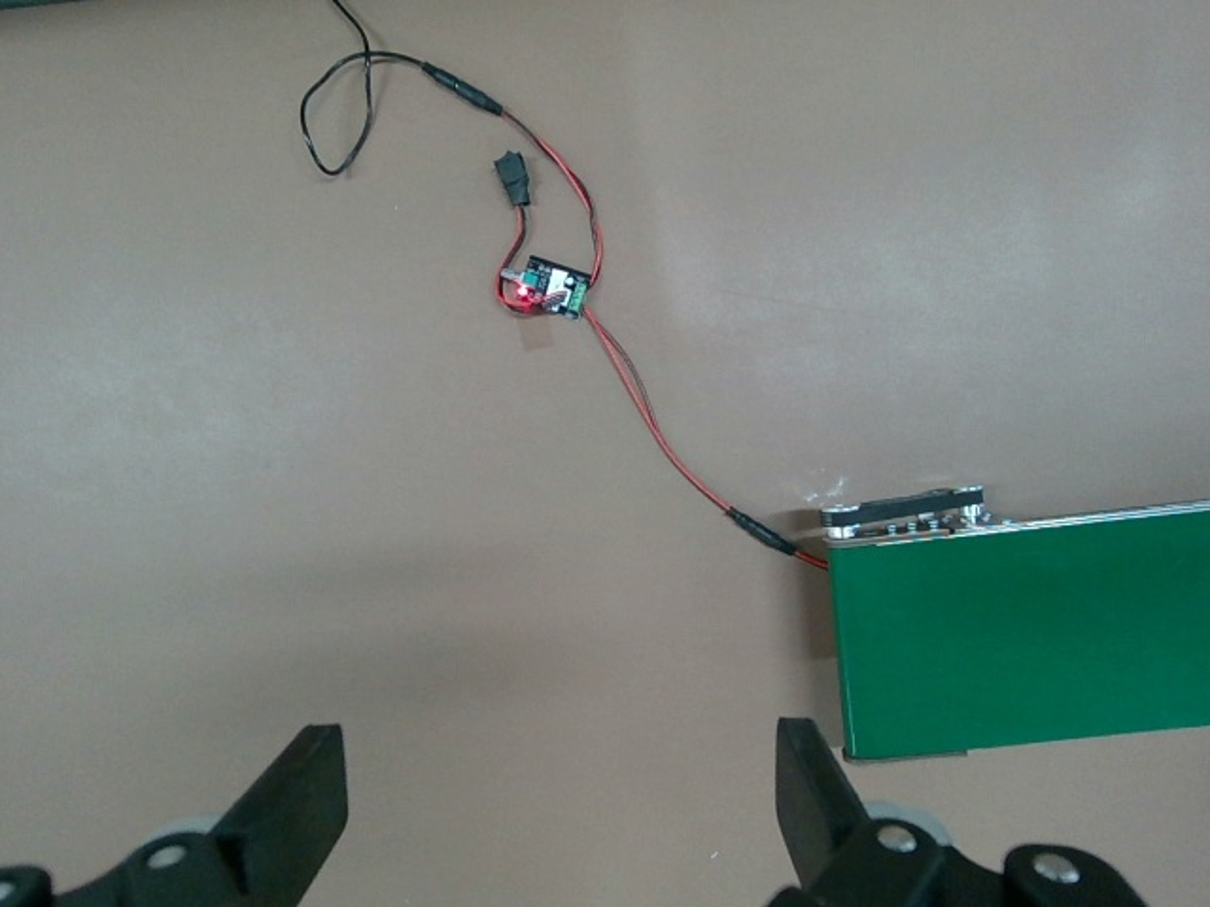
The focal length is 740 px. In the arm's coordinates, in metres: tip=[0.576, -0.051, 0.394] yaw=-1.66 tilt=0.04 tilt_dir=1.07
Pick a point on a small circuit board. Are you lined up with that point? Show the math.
Small circuit board: at (556, 284)
Spot straight below the gripper: (618, 505)
Gap right in the picture ≈ -0.043 m
Gap up in the picture ≈ 0.167 m
Picture right, in the arm's axes = (cos(yaw), sin(yaw)) = (cos(-1.66), sin(-1.66)) = (-0.089, -0.996)
Picture up, in the arm's axes = (-sin(yaw), cos(yaw)) = (0.996, -0.089)
Move = gap right × picture right + gap up × picture up = -0.043 × (-0.089, -0.996) + 0.167 × (0.996, -0.089) = (0.170, 0.028) m
New position = tip + move = (0.576, -0.051) + (0.170, 0.028) = (0.746, -0.023) m
Distance to move = √(0.170² + 0.028²) = 0.172 m
Lined up (within 0.02 m)? 0.172 ≥ 0.02, so no
